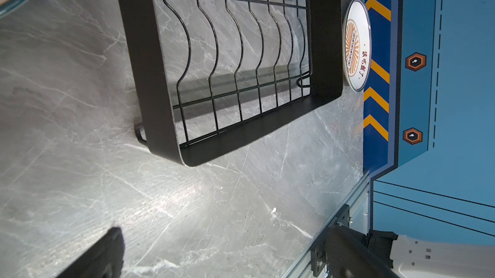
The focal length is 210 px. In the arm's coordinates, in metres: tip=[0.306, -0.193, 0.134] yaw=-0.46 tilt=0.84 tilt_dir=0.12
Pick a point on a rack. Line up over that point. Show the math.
Rack: at (231, 7)
Going straight down, the gripper lands at: (134, 176)
Offset right in the image ~ 0.107 m
Offset up in the image ~ 0.165 m
Image right, in the arm's axes = (cos(yaw), sin(yaw)) = (cos(-0.46), sin(-0.46)) = (0.896, -0.444)
Image up, in the arm's axes = (-sin(yaw), cos(yaw)) = (0.444, 0.896)
Move = offset right * image right + offset up * image up = 0.107 * (0.896, -0.444) + 0.165 * (0.444, 0.896) = (0.169, 0.100) m
New position = tip + move = (0.306, -0.193) + (0.169, 0.100) = (0.475, -0.093) m
Length of the move = sqrt(0.169**2 + 0.100**2) = 0.196 m
Already lined up (within 0.02 m)? 0.196 >= 0.02, so no
